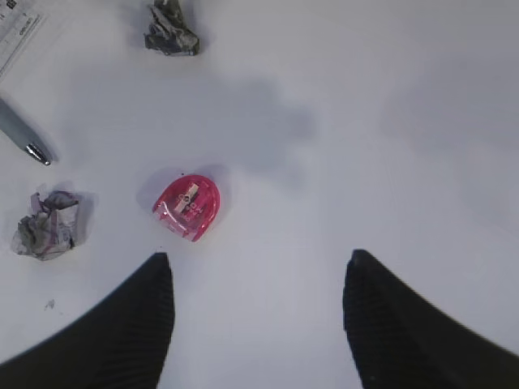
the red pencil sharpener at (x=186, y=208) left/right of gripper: left
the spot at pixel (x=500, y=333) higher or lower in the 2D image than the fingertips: lower
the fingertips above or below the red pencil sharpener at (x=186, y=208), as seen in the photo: below
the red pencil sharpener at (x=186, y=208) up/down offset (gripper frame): down 49 mm
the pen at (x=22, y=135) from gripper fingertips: 208 mm
